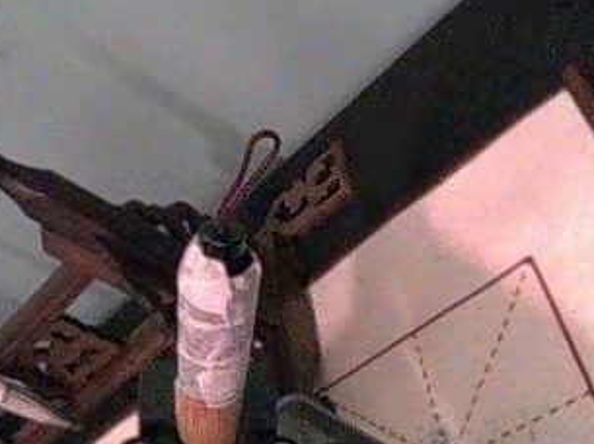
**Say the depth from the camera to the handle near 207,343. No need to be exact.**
6 in

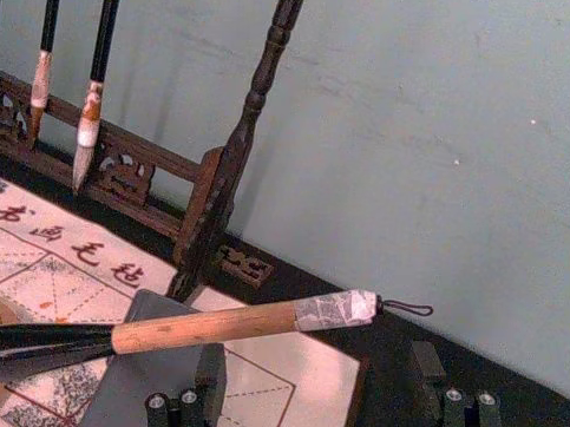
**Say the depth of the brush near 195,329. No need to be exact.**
8 in

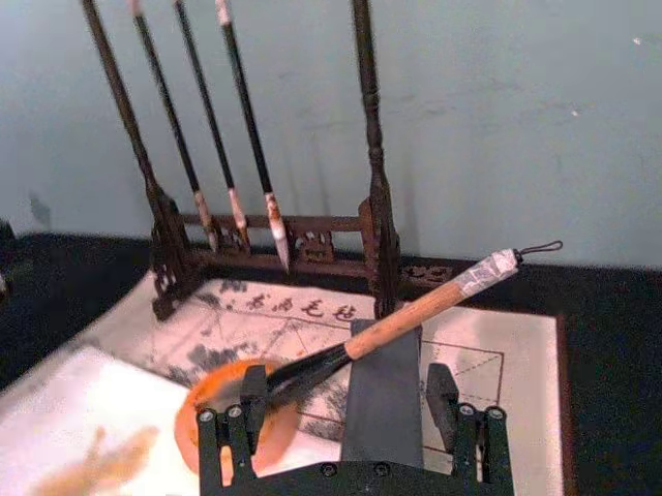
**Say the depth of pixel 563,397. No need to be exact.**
11 in

